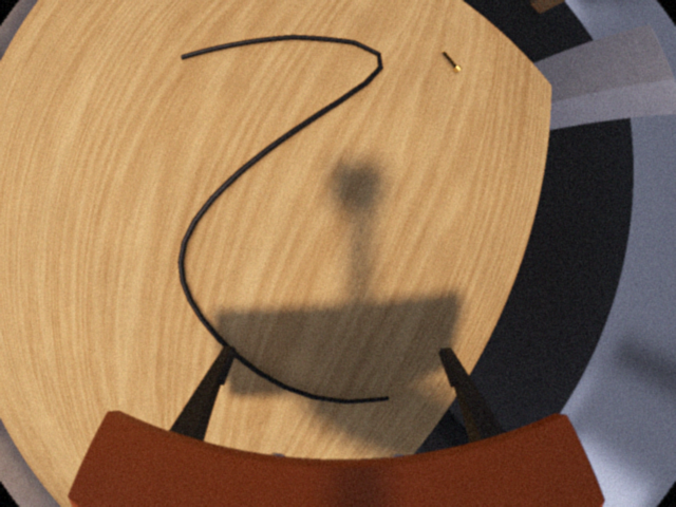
What's the camera's distance to the bolt at (x=452, y=62)? [m] Tell me briefly.
Looks like 0.146m.
What is the depth value of the point at (x=126, y=266)? [m] Tell me briefly.
0.126m, roughly.
what depth is the point at (x=428, y=266) at
[m] Tell me briefly.
It's 0.173m away.
What's the distance from my viewpoint to the point at (x=438, y=210)? [m] Tell me briefly.
Maybe 0.167m.
Which one is more in the foreground, the point at (x=181, y=335) or the point at (x=450, y=239)? Tell me briefly.
That's the point at (x=181, y=335).
I'd like the distance from the camera to the point at (x=195, y=240). [m] Tell me briefly.
Its depth is about 0.135m.
the depth at the point at (x=288, y=150)? [m] Tell me briefly.
Roughly 0.139m from the viewpoint.
